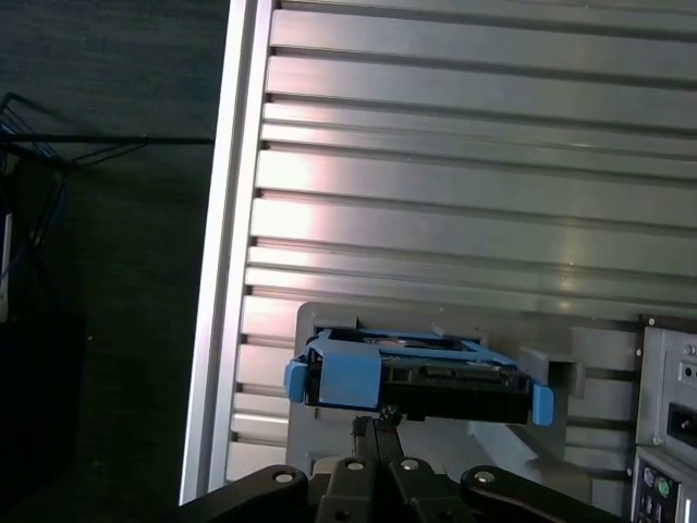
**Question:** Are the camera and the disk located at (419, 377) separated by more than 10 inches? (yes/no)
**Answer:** No.

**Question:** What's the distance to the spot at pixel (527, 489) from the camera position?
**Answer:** 0.104 metres.

